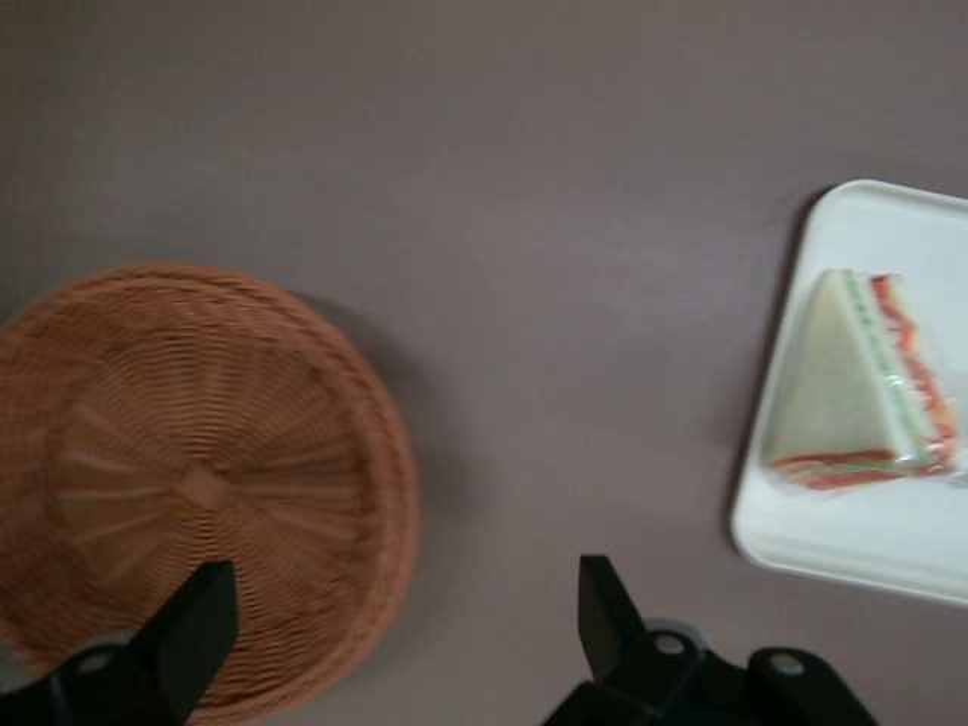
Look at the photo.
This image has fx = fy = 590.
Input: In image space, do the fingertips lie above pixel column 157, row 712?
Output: yes
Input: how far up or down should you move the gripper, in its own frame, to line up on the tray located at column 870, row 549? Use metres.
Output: down by 0.114 metres
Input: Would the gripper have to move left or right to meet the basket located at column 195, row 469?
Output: left
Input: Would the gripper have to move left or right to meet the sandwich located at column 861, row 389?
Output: right
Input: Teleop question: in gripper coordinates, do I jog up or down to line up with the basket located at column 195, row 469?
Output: down
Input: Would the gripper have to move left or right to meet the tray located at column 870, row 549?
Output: right
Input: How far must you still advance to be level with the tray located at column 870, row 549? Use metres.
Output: 0.230 metres
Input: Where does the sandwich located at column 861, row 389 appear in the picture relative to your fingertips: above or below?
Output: above
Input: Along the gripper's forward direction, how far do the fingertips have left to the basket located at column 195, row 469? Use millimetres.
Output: 234 millimetres
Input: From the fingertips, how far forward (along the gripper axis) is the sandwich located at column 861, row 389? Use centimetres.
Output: 19.0 centimetres
